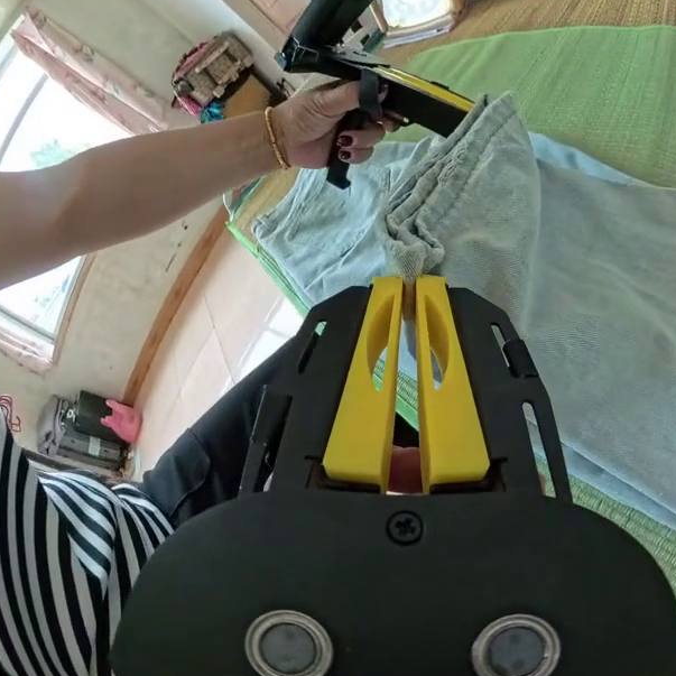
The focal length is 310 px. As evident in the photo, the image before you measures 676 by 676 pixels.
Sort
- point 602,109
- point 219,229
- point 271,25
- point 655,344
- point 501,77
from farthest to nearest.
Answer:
point 219,229
point 271,25
point 501,77
point 602,109
point 655,344

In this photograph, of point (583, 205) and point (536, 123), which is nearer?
point (583, 205)

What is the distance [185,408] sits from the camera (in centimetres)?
253.3

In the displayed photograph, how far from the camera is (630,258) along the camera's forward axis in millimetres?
229

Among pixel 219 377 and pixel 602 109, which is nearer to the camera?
pixel 602 109

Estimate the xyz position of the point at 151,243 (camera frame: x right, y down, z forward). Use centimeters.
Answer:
(-215.2, -95.5, 321.1)

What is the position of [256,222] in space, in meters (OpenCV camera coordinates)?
(-0.228, -0.297, 0.801)

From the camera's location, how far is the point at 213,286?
3057 millimetres

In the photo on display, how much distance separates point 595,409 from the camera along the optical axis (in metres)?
0.229

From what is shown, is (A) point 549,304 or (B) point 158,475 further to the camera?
(B) point 158,475

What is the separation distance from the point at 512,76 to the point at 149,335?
423.6cm

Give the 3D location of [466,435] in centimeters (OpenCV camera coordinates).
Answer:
(2.8, 2.3, 6.7)

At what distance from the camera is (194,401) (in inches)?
95.91

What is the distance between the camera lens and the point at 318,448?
0.230 ft

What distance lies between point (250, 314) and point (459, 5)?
7.120ft

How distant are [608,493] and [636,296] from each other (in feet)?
0.661

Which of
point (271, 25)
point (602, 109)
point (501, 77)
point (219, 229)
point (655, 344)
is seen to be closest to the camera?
point (655, 344)

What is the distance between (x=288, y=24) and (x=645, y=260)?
258.7 cm

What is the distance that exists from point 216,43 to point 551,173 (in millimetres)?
2949

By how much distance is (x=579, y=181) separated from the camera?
0.273 meters

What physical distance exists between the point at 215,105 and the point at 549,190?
114.86 inches

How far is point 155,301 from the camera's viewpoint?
355.2cm

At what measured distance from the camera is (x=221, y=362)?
7.655 ft
